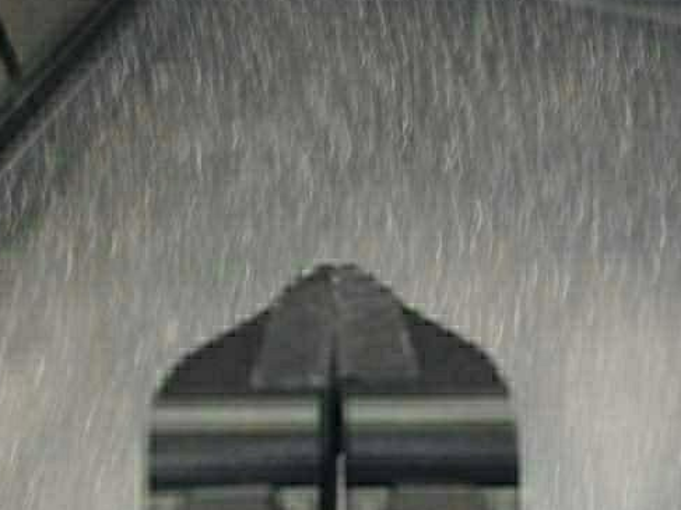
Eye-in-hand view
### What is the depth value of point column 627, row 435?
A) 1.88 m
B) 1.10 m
B

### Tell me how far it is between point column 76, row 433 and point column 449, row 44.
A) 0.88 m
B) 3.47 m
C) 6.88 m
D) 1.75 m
A

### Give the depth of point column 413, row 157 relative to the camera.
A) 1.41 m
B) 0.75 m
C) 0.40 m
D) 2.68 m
A

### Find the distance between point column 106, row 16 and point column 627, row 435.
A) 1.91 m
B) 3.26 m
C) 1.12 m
C

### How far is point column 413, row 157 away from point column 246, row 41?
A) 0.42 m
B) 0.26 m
A

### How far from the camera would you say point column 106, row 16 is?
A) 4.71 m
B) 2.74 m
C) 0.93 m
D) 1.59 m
D

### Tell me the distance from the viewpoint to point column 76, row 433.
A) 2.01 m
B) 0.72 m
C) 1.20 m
C

